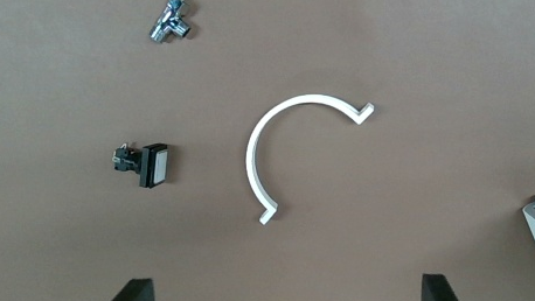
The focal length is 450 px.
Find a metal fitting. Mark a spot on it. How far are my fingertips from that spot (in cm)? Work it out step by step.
Where the fingertips would meet: pixel (290, 285), depth ≈ 16.4 cm
Metal fitting: pixel (168, 22), depth ≈ 53.6 cm
Forward = object depth − fingertip depth = 53.6 − 16.4 = 37.2 cm
Right of the fingertips ≈ -16.8 cm
Down from the fingertips ≈ -17.2 cm
Straight-line distance = √(forward² + right² + down²) = √(37.2² + (-16.8)² + (-17.2)²) = 44.3 cm
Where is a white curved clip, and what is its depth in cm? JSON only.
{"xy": [358, 116], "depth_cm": 54.3}
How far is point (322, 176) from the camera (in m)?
0.57
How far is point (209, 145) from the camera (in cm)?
56.6
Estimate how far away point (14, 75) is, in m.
0.56
